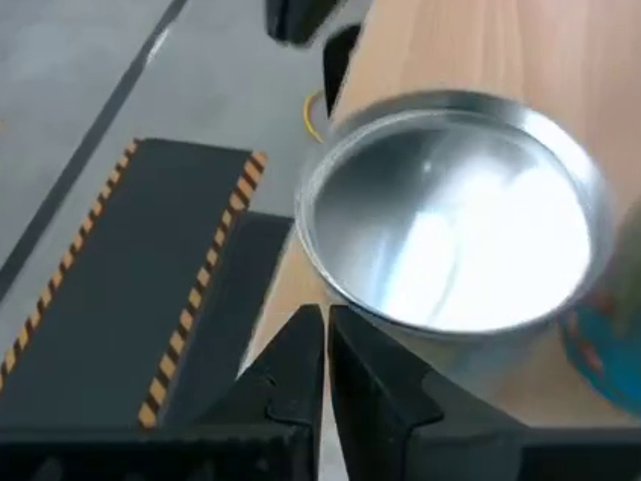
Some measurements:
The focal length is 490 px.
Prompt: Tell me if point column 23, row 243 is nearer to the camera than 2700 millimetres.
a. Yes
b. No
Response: a

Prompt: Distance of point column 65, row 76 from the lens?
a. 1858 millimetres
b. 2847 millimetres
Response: a

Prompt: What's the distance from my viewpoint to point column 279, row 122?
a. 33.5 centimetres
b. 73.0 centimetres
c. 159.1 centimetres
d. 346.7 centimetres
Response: c

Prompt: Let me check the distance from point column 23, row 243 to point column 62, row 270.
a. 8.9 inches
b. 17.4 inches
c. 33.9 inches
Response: a

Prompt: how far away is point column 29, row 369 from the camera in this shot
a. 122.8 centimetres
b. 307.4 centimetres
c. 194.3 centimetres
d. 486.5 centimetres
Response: a

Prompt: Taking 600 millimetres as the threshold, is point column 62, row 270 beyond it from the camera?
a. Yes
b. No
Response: a

